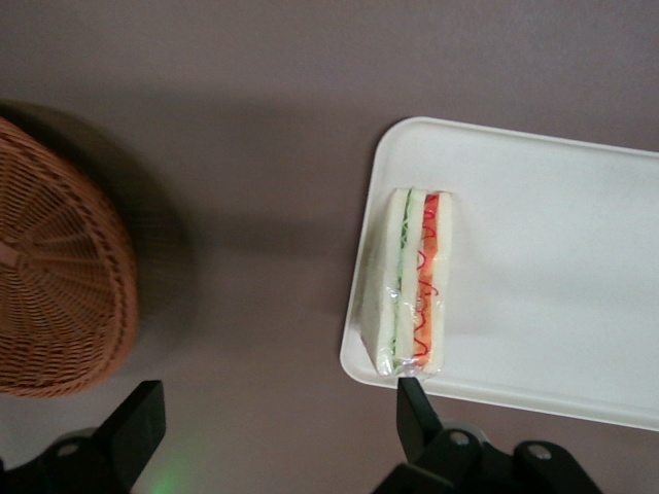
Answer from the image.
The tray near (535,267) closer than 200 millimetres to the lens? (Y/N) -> N
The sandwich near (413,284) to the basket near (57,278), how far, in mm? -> approx. 339 millimetres
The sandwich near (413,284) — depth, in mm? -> approx. 300 millimetres
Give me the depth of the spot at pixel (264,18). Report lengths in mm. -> approx. 290 millimetres
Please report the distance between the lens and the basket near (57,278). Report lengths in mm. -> approx. 385 millimetres
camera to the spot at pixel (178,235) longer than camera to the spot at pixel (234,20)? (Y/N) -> Y
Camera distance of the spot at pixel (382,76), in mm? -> approx. 299 millimetres
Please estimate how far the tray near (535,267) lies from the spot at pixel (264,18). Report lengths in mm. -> approx. 300 millimetres
